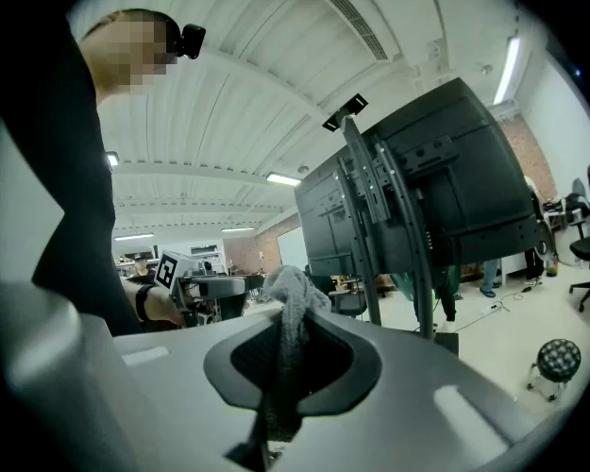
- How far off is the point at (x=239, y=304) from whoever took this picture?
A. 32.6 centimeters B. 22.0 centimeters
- B. 22.0 centimeters
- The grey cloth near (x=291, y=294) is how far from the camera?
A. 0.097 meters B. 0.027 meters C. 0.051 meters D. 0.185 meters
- A. 0.097 meters
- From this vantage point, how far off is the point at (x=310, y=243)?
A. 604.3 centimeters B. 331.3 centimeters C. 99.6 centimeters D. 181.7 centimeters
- C. 99.6 centimeters
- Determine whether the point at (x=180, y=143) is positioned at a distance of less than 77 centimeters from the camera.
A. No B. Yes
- A. No
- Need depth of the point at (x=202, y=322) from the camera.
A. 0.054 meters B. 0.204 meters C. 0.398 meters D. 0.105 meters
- B. 0.204 meters
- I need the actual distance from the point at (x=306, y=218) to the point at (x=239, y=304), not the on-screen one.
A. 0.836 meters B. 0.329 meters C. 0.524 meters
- A. 0.836 meters
